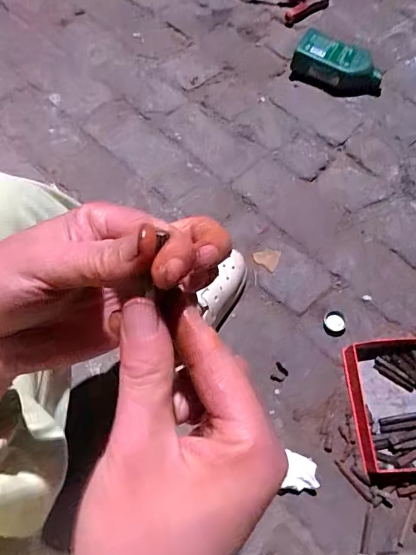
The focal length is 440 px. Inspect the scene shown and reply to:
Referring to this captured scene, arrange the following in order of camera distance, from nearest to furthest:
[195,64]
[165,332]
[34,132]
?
[165,332] < [34,132] < [195,64]

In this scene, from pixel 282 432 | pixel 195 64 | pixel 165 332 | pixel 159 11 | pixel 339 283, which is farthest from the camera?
pixel 159 11

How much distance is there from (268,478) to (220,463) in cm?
1.7

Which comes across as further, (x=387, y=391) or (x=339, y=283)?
(x=339, y=283)

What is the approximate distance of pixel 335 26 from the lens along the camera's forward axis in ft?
3.958

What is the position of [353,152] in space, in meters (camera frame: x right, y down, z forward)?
(0.331, -0.283, 0.999)

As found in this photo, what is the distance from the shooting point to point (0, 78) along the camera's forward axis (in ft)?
3.427

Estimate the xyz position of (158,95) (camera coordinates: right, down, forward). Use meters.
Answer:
(-0.119, -0.437, 1.059)

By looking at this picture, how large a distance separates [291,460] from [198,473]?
603 mm

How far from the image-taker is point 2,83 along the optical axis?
1043 mm

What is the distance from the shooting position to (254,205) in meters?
0.928

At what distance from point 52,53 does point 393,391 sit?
1.116m

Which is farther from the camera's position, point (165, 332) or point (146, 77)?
point (146, 77)

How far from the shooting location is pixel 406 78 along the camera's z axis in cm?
109.7

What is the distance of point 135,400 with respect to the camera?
0.523 ft

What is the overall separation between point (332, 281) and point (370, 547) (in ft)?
1.446

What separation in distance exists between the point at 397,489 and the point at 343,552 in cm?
13.0

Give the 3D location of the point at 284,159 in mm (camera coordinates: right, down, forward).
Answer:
(170, -263, 983)

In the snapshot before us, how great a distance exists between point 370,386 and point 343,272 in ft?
0.724

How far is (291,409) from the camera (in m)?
0.758

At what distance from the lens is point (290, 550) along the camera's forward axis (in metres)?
0.665

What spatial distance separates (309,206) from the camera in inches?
36.61
